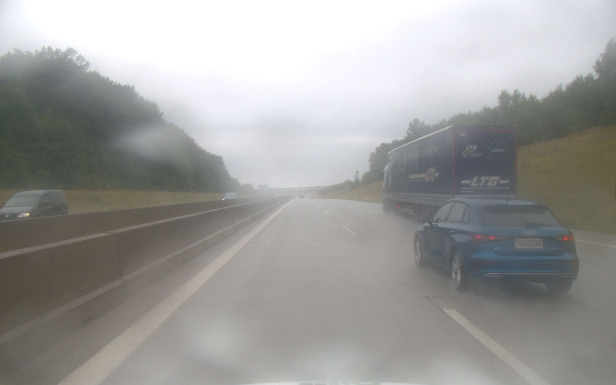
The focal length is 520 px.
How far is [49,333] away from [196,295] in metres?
2.90

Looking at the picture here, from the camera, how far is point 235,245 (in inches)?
564

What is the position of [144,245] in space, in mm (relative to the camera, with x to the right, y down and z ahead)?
(-2677, 846, 8217)

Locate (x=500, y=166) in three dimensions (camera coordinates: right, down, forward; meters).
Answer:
(7.07, -0.82, 19.59)

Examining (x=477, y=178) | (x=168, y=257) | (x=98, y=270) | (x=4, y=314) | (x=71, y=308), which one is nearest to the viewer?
(x=4, y=314)

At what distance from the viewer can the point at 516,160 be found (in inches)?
768

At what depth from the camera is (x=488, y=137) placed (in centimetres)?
1946

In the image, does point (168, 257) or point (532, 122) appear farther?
point (532, 122)

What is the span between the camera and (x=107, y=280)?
6520 millimetres

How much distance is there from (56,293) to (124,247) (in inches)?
84.3

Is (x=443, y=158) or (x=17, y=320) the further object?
(x=443, y=158)

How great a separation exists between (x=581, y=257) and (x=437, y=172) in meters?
13.7

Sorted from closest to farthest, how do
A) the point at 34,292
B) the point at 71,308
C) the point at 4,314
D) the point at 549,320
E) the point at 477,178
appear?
the point at 4,314 → the point at 34,292 → the point at 71,308 → the point at 549,320 → the point at 477,178

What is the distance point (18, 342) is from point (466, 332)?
4440mm

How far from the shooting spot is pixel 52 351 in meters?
4.81

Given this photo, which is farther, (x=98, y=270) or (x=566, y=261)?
(x=98, y=270)

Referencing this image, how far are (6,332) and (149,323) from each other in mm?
1915

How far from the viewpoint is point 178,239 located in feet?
35.0

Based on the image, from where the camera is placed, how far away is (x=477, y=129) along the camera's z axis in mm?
19351

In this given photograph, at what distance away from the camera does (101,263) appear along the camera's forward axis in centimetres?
656

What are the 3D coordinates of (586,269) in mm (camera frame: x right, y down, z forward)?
(3160, 884, 5988)

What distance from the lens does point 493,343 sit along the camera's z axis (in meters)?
5.39

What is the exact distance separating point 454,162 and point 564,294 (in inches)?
546
